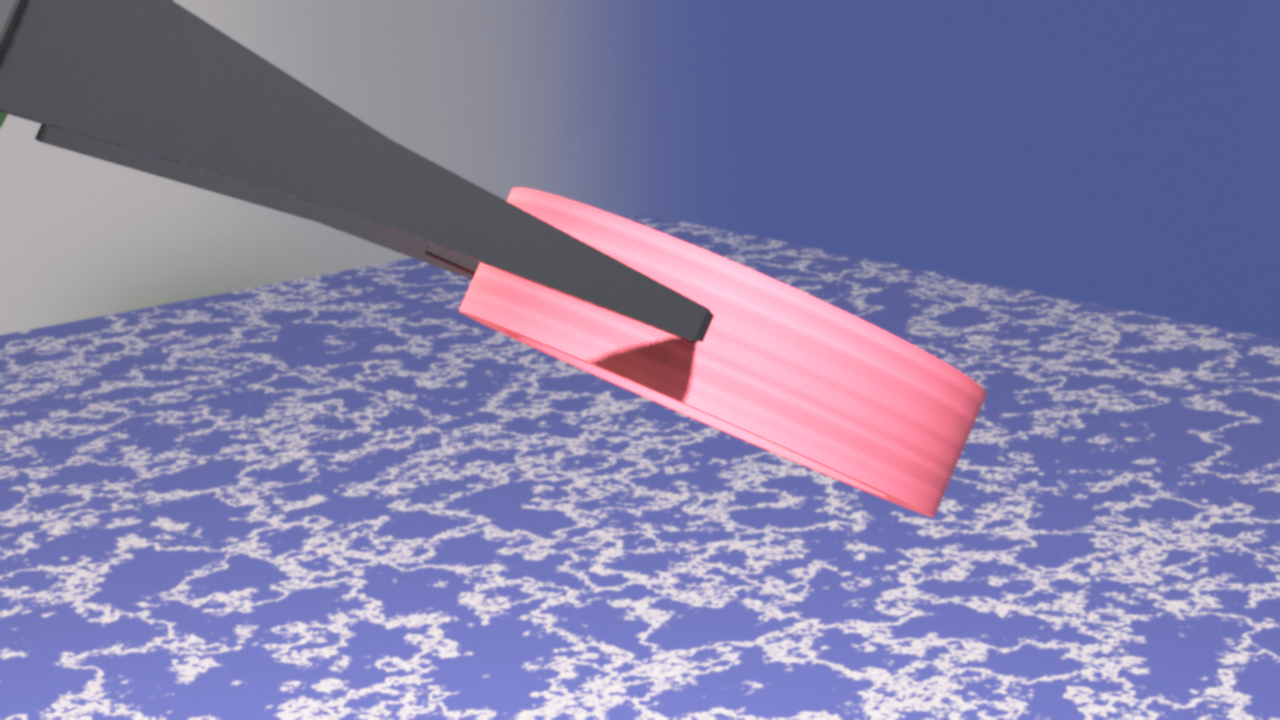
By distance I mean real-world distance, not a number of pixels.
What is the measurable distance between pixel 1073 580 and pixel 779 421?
2.99 meters

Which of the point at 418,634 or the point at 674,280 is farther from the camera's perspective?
the point at 418,634

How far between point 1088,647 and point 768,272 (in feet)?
8.41

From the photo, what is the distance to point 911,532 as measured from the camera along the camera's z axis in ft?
11.45

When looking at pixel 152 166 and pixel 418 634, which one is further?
pixel 418 634

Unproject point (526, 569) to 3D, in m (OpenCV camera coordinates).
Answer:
(-0.182, 0.336, 3.396)

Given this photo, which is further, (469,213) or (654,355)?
(654,355)

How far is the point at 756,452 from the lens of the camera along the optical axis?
3953mm

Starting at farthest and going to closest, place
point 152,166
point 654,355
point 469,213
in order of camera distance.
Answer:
point 152,166
point 654,355
point 469,213

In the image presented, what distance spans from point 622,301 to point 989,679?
8.703 ft

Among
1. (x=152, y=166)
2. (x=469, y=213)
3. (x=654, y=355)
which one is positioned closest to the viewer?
(x=469, y=213)

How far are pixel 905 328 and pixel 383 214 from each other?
4.55m

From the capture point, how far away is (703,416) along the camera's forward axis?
0.42m

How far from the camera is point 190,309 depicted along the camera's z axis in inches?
209.73

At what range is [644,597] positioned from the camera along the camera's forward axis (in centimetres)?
325.3

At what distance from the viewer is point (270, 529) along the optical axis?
364.2cm

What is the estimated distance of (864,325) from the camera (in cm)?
34.4

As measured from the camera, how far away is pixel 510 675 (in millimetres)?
2982

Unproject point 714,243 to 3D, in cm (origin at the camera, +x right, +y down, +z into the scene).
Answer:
(20.6, -32.2, 584.7)

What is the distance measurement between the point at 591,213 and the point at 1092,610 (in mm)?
2881

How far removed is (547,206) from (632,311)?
40 millimetres

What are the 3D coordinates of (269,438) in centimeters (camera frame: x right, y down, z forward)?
(-73.1, 15.5, 418.1)

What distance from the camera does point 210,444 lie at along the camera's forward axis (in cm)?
415.8
